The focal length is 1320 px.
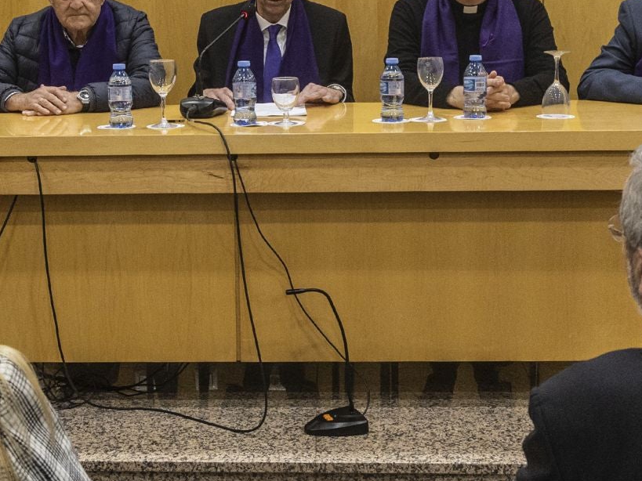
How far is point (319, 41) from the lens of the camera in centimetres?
444

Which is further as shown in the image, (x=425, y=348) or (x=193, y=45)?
(x=193, y=45)

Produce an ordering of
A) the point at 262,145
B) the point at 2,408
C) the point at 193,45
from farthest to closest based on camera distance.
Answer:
the point at 193,45, the point at 262,145, the point at 2,408

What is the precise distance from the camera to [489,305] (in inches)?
129

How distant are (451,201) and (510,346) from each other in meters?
0.39

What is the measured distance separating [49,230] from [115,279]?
0.67 ft

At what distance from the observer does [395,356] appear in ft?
10.8

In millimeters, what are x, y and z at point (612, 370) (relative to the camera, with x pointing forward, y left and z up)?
(1591, -347, -155)

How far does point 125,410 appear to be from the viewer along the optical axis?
3.35m

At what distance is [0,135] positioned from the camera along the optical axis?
316cm

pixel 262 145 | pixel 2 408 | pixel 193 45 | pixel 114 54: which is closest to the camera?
pixel 2 408

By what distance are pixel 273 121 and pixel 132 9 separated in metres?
1.10

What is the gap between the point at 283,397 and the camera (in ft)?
11.3

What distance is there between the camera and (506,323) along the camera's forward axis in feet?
10.8

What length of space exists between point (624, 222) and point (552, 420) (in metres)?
0.35

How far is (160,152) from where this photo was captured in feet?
10.3

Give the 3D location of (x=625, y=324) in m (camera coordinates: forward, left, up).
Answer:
(3.28, -0.75, -0.21)

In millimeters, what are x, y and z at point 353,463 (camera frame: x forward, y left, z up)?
(2947, -71, -498)

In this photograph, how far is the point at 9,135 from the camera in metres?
3.14

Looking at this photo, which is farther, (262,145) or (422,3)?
(422,3)

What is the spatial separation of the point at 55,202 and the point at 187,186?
13.8 inches

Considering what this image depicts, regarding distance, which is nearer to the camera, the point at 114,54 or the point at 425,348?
the point at 425,348

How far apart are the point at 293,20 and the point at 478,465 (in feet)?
6.36
